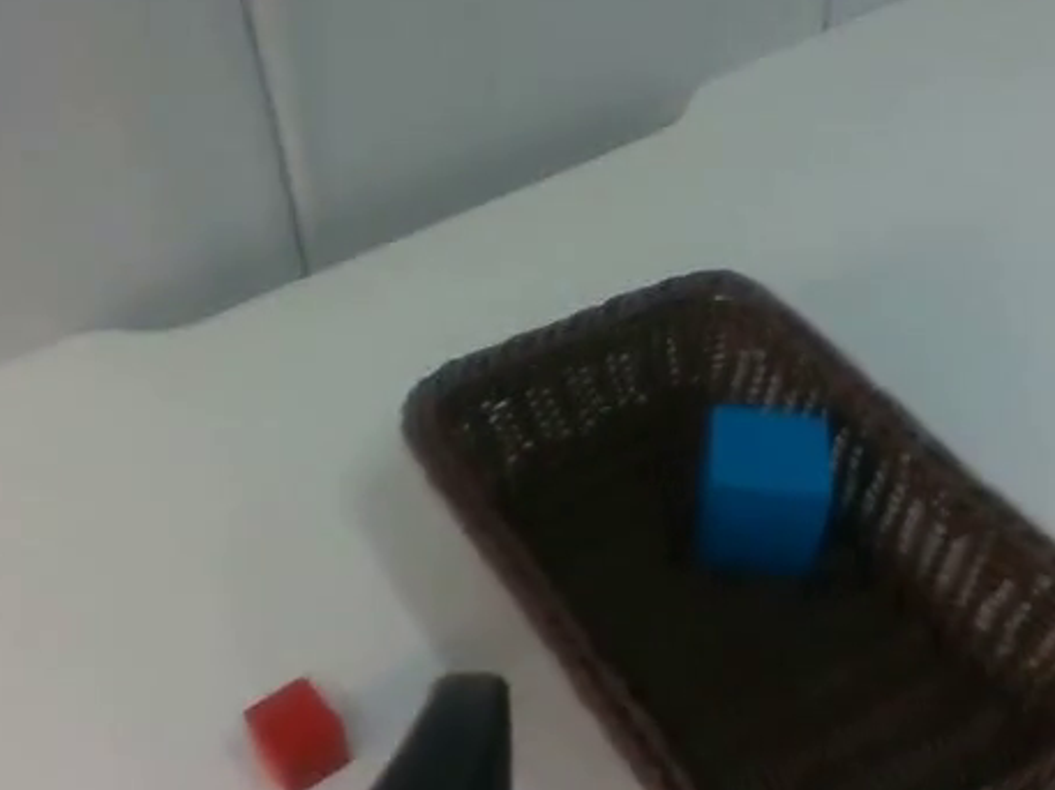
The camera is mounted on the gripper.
### In this frame rotated by 180 degrees, is the large blue block located at (762, 486) to the left or right of the small red block located at (294, 735)?
Left.

### If arms enter from the left and right edges of the photo and the nearer arm always does the grasp, should the left arm take the small red block located at (294, 735)?
Yes.

### To slide the basket located at (790, 608) to the horizontal centre of the photo, which way should it move, right or left?
Left.

